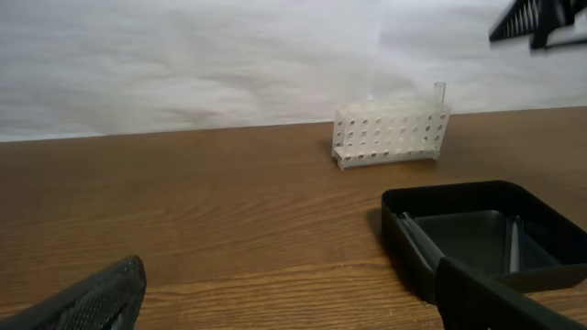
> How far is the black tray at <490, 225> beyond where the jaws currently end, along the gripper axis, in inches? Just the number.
9.4
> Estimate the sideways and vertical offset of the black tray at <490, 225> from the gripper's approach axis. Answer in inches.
9.3 to the right, then 6.0 down
